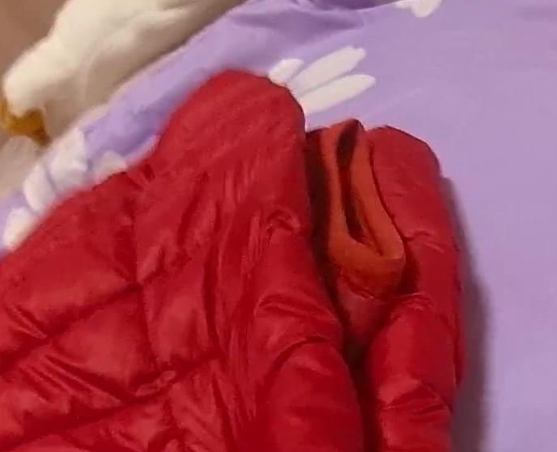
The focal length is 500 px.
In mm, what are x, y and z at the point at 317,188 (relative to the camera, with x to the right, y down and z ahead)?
(12, -12, 162)

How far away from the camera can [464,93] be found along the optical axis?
274 millimetres

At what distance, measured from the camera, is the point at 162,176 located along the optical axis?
20.7 cm

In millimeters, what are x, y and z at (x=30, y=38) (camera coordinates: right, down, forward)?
(-721, -585, 1261)

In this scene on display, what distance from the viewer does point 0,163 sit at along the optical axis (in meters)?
1.21

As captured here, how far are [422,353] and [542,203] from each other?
3.72 inches

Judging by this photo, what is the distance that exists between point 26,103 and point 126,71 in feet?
0.53

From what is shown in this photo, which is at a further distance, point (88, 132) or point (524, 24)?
point (88, 132)

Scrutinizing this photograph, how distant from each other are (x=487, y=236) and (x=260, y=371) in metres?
0.11

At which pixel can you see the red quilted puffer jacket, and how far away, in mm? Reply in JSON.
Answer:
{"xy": [91, 378], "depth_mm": 155}

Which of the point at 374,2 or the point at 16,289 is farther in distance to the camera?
the point at 374,2

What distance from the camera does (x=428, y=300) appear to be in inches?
5.18

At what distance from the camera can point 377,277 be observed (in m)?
0.13

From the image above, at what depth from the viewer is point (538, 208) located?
171 mm

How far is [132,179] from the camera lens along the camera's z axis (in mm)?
228

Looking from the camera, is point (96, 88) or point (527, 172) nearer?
point (527, 172)

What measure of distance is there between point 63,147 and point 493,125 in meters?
0.53

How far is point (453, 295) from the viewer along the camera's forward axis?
5.40 inches
